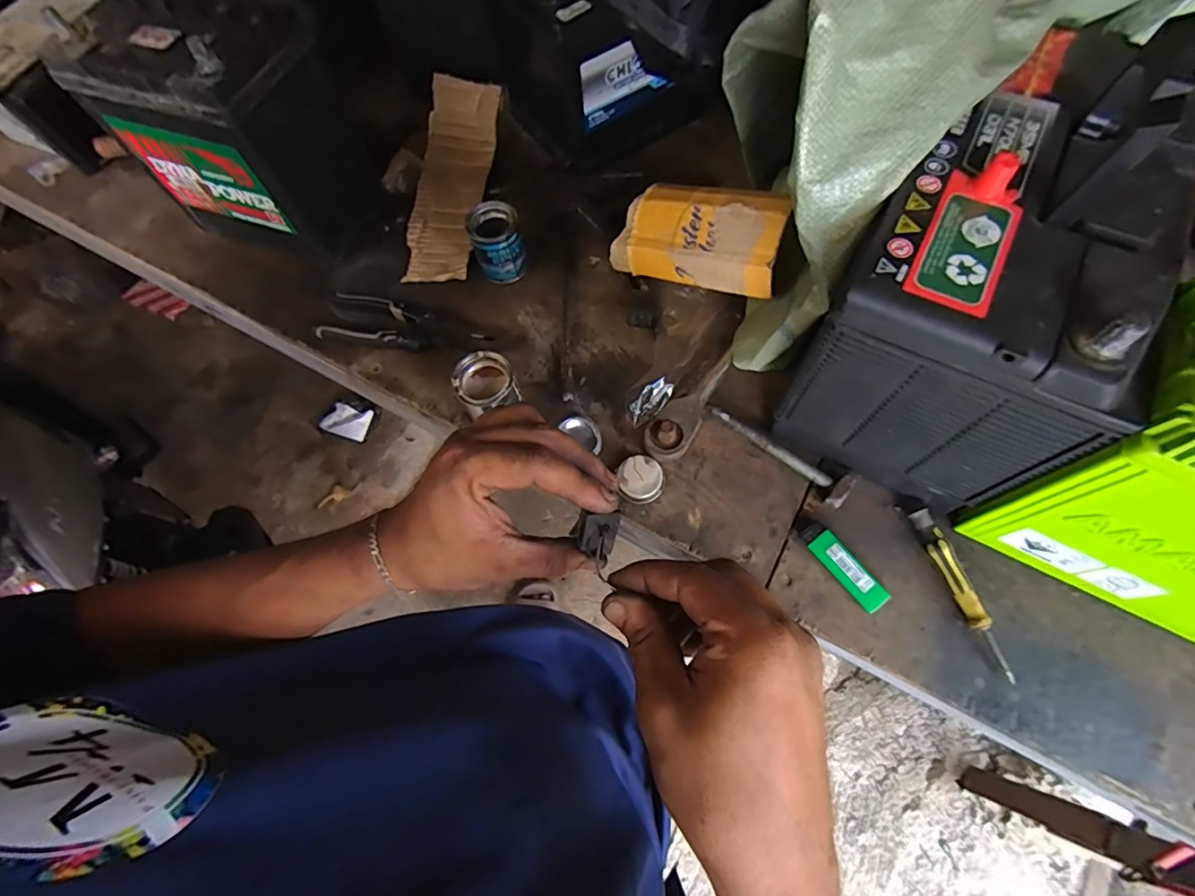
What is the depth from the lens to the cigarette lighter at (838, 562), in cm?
42.9
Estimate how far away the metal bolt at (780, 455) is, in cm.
46.8
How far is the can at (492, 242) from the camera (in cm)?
55.1
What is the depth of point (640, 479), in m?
0.464
